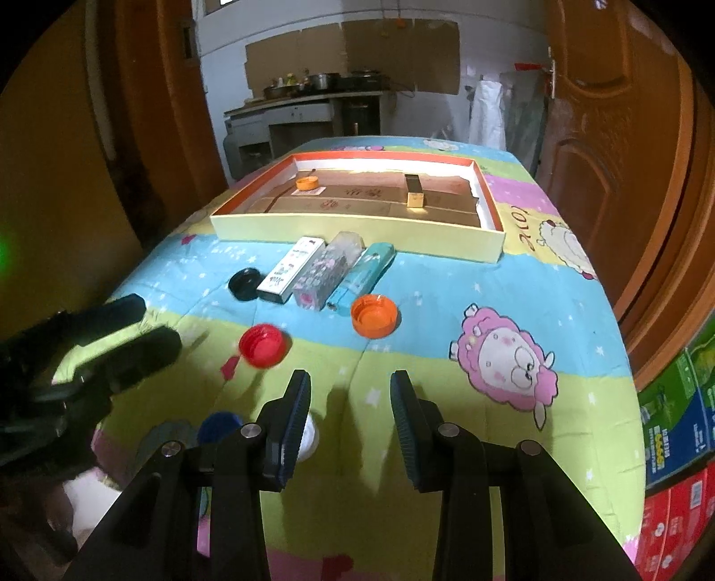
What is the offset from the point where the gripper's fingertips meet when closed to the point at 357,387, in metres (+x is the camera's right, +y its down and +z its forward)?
(0.002, 0.010, 0.025)

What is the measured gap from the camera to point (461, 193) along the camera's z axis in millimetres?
319

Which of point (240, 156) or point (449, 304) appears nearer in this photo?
point (449, 304)

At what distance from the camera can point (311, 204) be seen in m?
0.31

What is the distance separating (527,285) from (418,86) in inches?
84.62

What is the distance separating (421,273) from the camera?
0.718 ft

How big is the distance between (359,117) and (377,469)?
1945 mm

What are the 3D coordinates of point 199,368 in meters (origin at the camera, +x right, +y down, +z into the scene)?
(-0.108, 0.044, 0.170)

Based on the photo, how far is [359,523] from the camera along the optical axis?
101 millimetres

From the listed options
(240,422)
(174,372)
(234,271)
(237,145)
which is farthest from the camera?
(237,145)

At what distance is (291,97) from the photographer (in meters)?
1.44

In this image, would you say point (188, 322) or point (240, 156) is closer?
point (188, 322)

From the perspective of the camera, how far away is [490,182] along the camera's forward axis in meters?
0.37

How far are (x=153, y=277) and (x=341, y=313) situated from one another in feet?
0.74

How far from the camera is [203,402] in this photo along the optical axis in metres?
0.15

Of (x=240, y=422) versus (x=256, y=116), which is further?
(x=256, y=116)

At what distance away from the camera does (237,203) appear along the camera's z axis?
0.31 m

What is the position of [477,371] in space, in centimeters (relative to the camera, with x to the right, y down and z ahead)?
(7.7, 4.0, 15.4)

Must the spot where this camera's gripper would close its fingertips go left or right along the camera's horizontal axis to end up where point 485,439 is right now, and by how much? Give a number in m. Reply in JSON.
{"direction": "right", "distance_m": 0.071}

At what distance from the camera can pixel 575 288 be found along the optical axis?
0.20m

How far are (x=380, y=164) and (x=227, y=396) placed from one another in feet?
1.27

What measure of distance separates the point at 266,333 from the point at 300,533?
0.414ft

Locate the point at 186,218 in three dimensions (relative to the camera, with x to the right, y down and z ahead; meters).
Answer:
(-0.260, -0.137, 0.362)

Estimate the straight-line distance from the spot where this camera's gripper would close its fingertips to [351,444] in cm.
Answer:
3.5

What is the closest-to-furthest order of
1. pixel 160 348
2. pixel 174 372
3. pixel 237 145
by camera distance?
pixel 160 348 < pixel 174 372 < pixel 237 145

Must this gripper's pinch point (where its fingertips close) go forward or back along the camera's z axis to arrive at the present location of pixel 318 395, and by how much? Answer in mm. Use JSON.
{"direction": "forward", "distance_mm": 23}

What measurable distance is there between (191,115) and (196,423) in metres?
0.43
